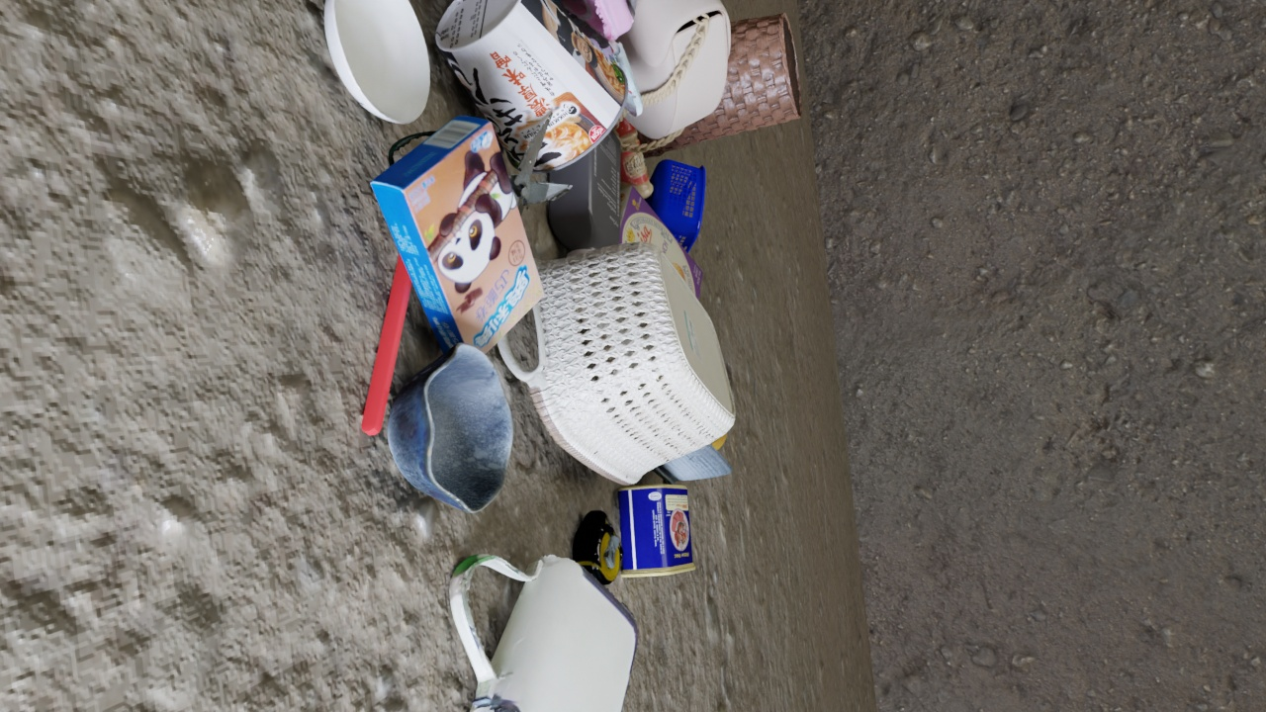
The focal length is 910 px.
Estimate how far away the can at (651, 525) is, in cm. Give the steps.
Edges: (655, 484), (655, 576)
Actual size ≈ 9.9 cm
Apparent size = 576 - 484 = 92 px
Depth = focal length · actual size / apparent size = 910 · 9.9 / 92 = 97.9 cm
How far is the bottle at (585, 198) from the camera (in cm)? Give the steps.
Edges: (610, 133), (609, 246)
Actual size ≈ 11.2 cm
Apparent size = √((610 - 609)² + (246 - 133)²) = 113 px
Depth = focal length · actual size / apparent size = 910 · 11.2 / 113 = 90.2 cm
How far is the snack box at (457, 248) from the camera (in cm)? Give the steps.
Edges: (425, 139), (506, 334)
Actual size ≈ 14.5 cm
Apparent size = √((506 - 425)² + (334 - 139)²) = 211 px
Depth = focal length · actual size / apparent size = 910 · 14.5 / 211 = 62.5 cm
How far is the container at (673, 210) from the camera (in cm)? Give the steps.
Edges: (698, 166), (684, 250)
Actual size ≈ 10.3 cm
Apparent size = √((698 - 684)² + (250 - 166)²) = 85 px
Depth = focal length · actual size / apparent size = 910 · 10.3 / 85 = 110.3 cm
